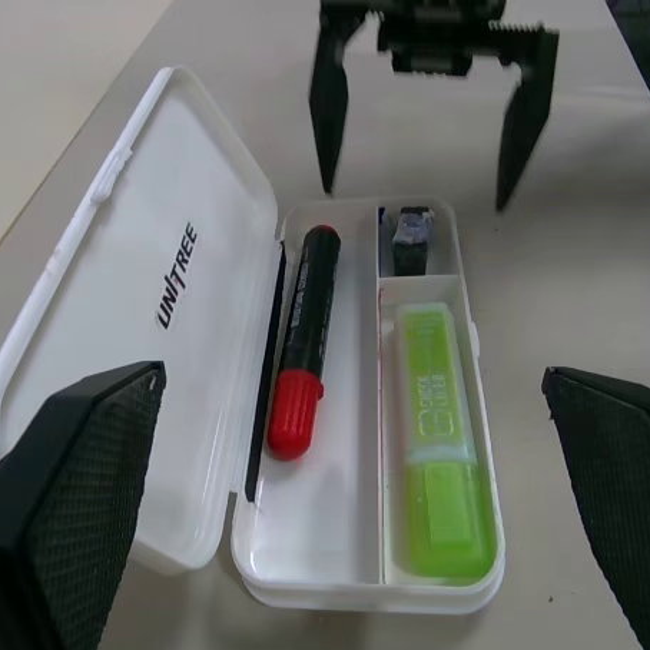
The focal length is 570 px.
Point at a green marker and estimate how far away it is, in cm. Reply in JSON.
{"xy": [437, 421], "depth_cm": 20.7}
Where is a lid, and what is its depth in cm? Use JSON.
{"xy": [135, 301], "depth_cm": 17.6}
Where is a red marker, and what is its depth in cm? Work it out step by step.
Location: (302, 337)
Edges: (285, 339), (325, 348)
Size in the image = √((325 - 285)² + (348 - 339)²) = 41 px
Actual size ≈ 1.7 cm
Distance from the camera = focal length × actual size / size in the image = 570 × 1.7 / 41 = 23.6 cm
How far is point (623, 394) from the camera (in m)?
0.079
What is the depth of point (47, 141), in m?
0.394
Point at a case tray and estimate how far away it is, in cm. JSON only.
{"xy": [365, 574], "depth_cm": 17.6}
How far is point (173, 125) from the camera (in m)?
0.219
